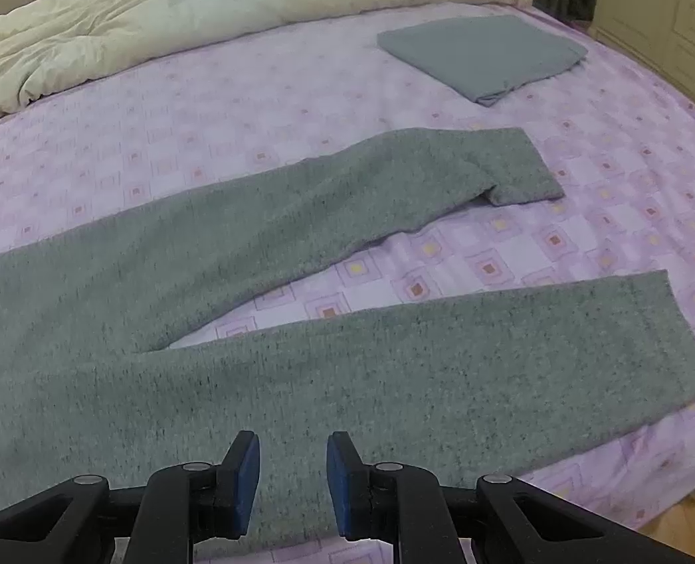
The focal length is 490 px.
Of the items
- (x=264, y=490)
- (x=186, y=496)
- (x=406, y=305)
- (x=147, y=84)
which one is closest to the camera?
(x=186, y=496)

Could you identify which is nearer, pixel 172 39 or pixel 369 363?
pixel 369 363

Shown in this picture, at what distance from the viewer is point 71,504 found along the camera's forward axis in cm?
7.0

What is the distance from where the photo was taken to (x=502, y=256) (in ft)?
1.371

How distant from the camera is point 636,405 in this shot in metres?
0.306

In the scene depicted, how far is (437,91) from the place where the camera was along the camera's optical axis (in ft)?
1.982

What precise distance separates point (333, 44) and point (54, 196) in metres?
0.473

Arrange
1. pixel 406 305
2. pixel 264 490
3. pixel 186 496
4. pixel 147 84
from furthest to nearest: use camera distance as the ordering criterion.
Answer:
pixel 147 84, pixel 406 305, pixel 264 490, pixel 186 496

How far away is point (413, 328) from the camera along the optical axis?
0.368 meters

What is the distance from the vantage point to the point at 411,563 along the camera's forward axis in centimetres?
6.1

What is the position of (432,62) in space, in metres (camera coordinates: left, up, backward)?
(-0.124, 0.309, -0.644)

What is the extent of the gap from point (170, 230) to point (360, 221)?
18.2 centimetres

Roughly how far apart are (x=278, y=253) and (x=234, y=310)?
65mm

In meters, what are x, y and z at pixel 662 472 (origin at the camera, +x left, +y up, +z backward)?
(-0.250, -0.138, -0.308)

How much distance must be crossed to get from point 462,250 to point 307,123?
0.262 m

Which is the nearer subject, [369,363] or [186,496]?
[186,496]

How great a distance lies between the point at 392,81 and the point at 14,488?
627mm

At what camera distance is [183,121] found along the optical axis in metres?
0.601

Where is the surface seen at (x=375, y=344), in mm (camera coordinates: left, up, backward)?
(-20, -45, -363)

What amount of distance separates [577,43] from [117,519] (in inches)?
34.95

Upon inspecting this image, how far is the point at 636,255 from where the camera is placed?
413 millimetres

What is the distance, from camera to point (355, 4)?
0.802m

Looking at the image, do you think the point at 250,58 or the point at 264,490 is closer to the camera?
the point at 264,490
